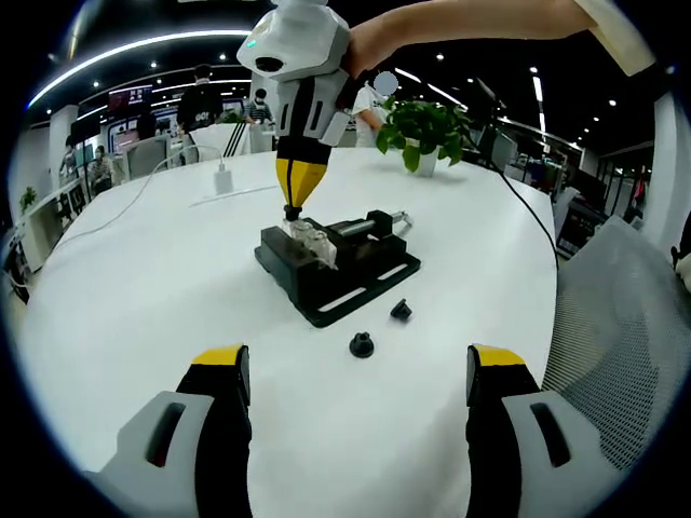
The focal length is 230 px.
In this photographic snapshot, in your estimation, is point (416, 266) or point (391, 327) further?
point (416, 266)

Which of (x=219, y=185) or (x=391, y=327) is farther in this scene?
(x=219, y=185)

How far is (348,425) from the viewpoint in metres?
0.109

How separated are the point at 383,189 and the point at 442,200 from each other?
0.490ft

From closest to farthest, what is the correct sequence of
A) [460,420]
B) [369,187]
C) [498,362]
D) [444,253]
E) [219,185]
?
[498,362] → [460,420] → [444,253] → [219,185] → [369,187]

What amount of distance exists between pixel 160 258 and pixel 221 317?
158 millimetres

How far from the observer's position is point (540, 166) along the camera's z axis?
3.246 meters

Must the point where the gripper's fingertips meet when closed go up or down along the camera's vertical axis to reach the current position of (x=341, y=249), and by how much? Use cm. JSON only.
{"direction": "up", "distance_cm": 6.0}

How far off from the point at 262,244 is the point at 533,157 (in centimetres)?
528.3

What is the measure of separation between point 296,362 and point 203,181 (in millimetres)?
606

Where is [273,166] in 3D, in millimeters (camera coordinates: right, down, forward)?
(-272, -286, 699)

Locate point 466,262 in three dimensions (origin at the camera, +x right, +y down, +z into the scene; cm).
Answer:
(15.4, 1.5, 28.6)

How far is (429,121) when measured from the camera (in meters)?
0.632

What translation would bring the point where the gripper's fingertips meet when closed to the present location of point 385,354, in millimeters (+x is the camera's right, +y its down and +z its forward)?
(20, 19, 44)

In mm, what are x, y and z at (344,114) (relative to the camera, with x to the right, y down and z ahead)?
(-8, -111, 163)

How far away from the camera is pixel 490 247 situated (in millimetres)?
336

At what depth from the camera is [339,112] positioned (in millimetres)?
159

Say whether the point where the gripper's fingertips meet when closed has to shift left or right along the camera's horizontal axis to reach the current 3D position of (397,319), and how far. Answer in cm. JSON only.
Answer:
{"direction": "right", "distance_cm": 3.4}

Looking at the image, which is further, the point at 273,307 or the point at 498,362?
the point at 273,307

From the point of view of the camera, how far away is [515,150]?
3.465m

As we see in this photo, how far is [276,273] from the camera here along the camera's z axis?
0.206m

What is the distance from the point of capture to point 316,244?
0.193m

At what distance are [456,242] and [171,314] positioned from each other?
1.261 ft

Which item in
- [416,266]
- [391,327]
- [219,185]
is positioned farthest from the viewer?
[219,185]

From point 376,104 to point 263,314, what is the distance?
1.679 meters

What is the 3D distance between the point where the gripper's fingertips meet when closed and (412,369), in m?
0.059

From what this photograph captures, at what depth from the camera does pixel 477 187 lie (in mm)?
792
